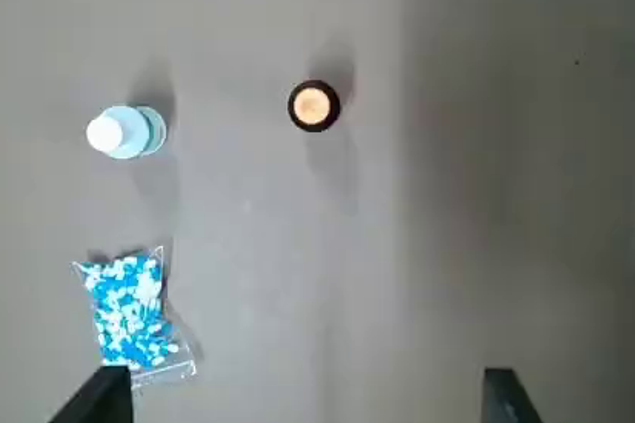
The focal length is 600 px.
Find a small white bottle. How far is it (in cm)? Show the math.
Location: (126, 133)
Opposite edges: (126, 106), (126, 159)
Size in the image = 159 - 106 = 53 px
Actual size ~ 4.4 cm
Depth = focal length * actual size / size in the image = 600 * 4.4 / 53 = 49.8 cm
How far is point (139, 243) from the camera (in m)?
0.590
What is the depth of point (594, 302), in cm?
59.5
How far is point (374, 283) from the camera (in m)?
0.594
